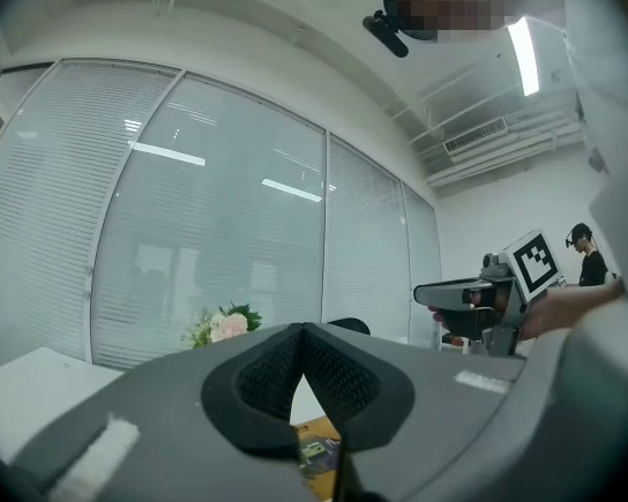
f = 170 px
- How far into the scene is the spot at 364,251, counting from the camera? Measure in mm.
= 1213
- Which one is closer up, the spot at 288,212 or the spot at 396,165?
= spot at 288,212
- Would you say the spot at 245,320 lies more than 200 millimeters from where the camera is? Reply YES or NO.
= YES
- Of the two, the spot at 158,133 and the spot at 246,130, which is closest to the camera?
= spot at 158,133
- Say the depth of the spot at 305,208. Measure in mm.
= 960
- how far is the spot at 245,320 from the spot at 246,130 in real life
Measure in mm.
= 936
